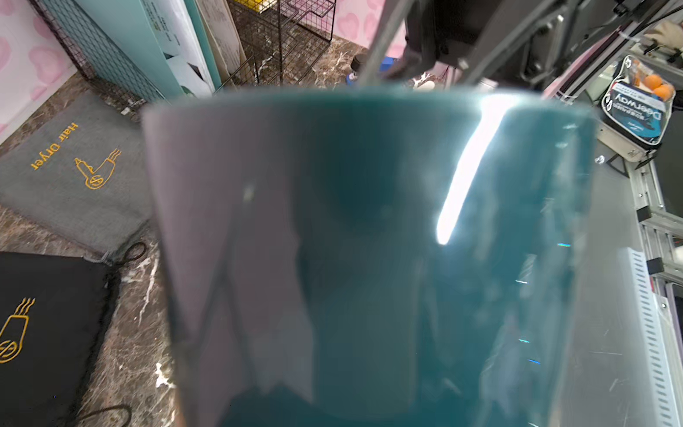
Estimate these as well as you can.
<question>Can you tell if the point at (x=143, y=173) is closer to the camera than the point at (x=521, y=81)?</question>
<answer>nope</answer>
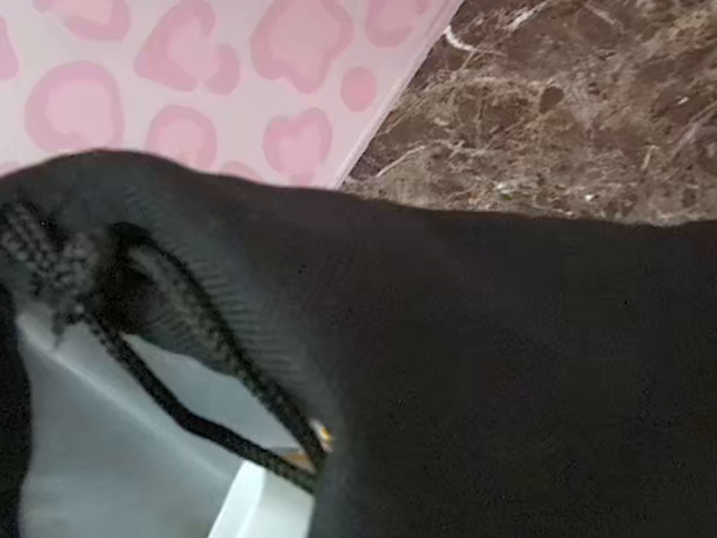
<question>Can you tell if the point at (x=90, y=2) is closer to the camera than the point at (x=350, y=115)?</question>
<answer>yep</answer>
